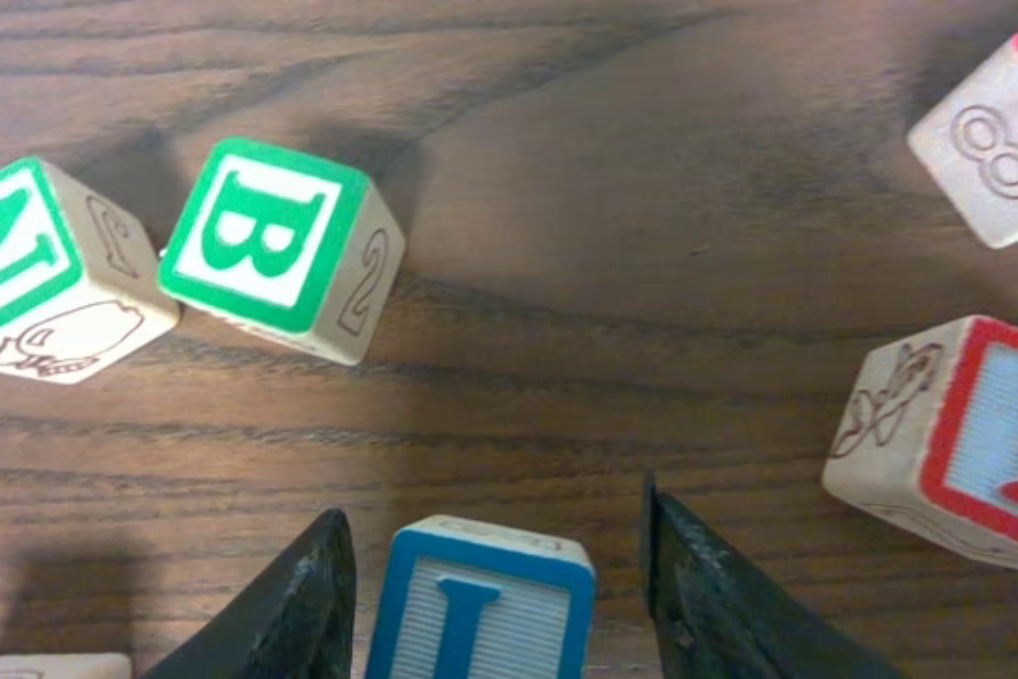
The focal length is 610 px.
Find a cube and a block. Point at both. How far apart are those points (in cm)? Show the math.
Cube: pixel (27, 253), depth ≈ 10.8 cm
Block: pixel (287, 246), depth ≈ 10.3 cm
Offset in the image plane ≈ 4.8 cm
Depth offset = 10.8 - 10.3 = 0.5 cm
Straight-line distance = √(offset in the image plane² + depth offset²) = √(4.8² + 0.5²) = 4.8 cm
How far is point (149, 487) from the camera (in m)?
0.126
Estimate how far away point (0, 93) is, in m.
0.154
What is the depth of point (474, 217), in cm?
13.4
